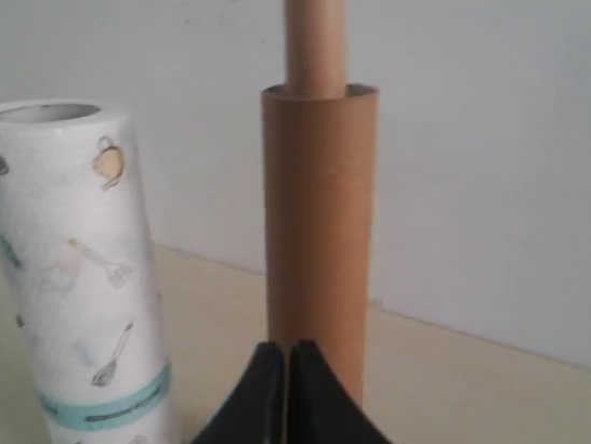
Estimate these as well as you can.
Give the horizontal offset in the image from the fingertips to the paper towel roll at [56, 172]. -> Left 109mm.
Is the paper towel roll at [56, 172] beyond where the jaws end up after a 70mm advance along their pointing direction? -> Yes.
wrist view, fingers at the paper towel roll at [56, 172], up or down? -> Up.
